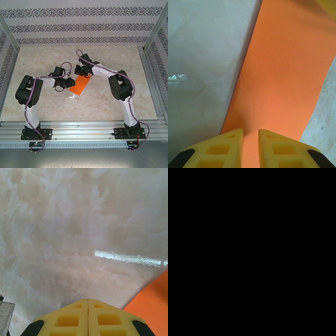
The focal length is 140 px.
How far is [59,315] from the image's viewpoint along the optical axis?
6.9 centimetres

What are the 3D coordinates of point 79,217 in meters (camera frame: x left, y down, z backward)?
(0.005, -0.038, -0.153)

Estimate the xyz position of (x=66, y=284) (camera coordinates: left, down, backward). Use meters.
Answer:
(0.020, 0.039, -0.165)

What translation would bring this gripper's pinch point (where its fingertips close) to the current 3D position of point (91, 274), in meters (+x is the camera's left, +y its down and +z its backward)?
(-0.004, -0.012, -0.053)

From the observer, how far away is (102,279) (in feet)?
0.454

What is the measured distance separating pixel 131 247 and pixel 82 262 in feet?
0.184

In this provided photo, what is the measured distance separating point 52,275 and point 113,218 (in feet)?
0.342

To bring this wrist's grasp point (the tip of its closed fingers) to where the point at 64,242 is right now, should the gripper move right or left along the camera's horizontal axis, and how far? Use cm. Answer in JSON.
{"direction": "left", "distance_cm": 2.6}

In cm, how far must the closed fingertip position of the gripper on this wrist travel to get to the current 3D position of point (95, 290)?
5.2

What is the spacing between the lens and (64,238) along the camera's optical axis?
165mm

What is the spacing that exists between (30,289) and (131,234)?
0.166 meters

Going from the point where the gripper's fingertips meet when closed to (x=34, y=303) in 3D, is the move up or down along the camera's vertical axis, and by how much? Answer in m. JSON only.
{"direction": "down", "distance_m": 0.040}

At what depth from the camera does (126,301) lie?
12.5cm

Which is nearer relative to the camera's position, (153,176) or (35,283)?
(153,176)

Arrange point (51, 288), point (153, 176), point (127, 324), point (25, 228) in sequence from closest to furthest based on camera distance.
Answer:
point (127, 324) < point (153, 176) < point (51, 288) < point (25, 228)

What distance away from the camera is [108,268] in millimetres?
135

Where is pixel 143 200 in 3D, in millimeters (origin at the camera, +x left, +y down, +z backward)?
(-51, -43, -115)

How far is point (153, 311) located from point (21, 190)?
23.4cm

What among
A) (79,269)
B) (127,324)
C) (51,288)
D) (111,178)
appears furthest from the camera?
(51,288)

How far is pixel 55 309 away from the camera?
0.178 m

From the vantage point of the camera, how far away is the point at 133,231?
12.0cm

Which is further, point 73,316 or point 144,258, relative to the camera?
point 144,258

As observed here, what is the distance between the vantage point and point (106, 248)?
135 mm

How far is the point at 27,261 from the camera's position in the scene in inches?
8.22

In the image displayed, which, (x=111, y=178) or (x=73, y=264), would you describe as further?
(x=73, y=264)

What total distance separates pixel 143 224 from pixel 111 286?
0.210 ft

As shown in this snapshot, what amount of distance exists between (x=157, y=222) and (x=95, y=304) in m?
0.081
